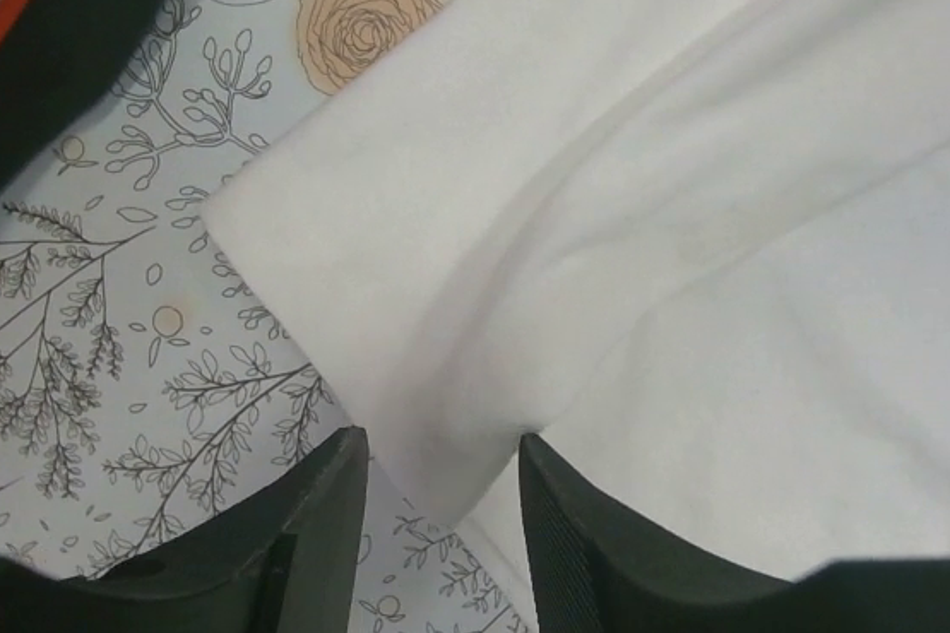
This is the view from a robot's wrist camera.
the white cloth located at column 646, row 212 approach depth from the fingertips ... 0.05 m
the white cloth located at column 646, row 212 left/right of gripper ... right
